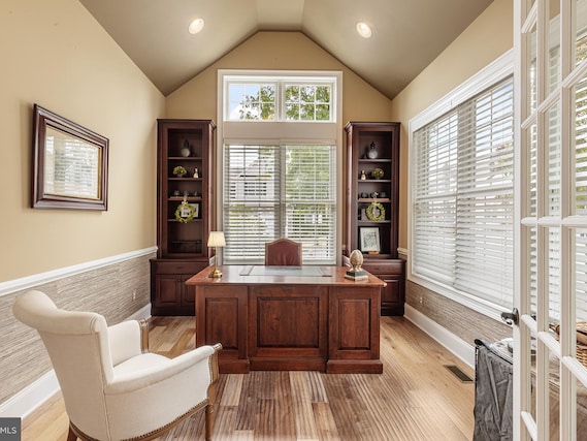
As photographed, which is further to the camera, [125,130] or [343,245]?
[343,245]

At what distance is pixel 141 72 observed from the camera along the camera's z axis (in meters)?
4.05

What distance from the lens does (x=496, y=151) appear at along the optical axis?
9.06 ft

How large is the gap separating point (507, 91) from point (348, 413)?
8.47ft

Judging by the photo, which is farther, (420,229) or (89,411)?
(420,229)

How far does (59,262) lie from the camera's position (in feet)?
8.12

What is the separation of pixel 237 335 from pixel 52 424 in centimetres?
132

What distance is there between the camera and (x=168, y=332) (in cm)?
379

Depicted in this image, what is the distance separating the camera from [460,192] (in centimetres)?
329

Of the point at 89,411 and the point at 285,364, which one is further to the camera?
the point at 285,364

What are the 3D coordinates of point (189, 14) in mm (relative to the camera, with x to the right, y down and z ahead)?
(-1094, -2153, 3585)

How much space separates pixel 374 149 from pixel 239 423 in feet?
12.7

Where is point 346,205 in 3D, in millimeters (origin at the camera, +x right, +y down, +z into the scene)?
(753, -223, 5012)

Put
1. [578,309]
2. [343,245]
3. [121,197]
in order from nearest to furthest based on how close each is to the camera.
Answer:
[578,309]
[121,197]
[343,245]

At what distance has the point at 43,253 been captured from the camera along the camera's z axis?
231 centimetres

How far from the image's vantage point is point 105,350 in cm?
143

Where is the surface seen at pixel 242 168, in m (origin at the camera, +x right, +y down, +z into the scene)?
(-0.73, -0.74, 4.96)

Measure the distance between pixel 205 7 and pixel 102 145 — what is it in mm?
1833

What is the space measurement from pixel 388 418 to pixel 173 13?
400cm

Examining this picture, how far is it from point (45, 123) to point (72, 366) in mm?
1686

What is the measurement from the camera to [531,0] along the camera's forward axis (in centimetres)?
124

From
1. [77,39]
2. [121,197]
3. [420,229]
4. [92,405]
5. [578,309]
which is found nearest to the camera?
[578,309]

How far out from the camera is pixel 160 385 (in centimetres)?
157
